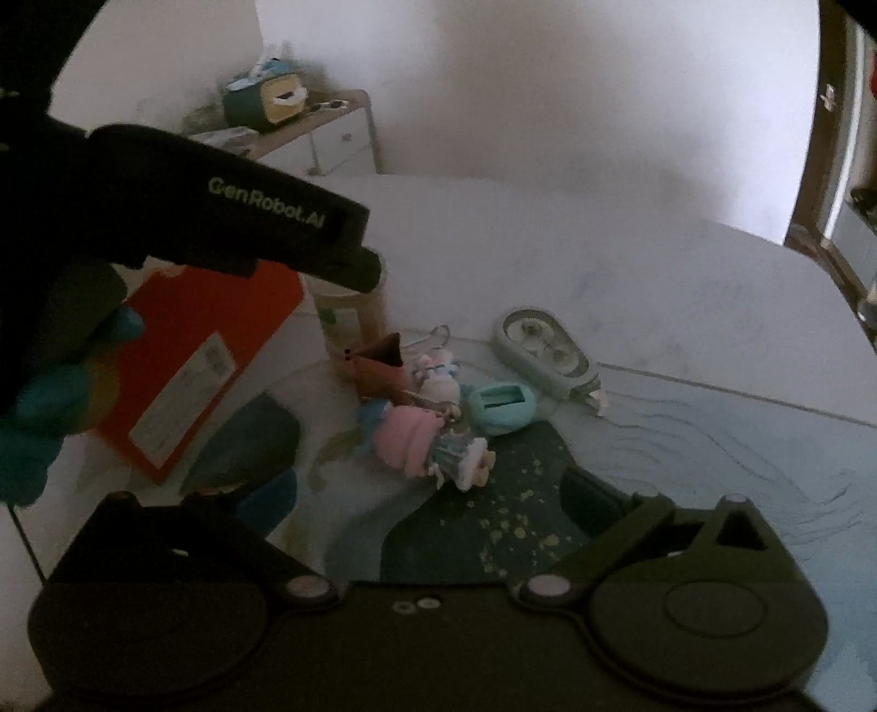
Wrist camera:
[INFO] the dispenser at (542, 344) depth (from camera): 24.9 cm
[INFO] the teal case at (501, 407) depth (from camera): 21.1 cm
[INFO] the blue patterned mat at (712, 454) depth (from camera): 19.2 cm
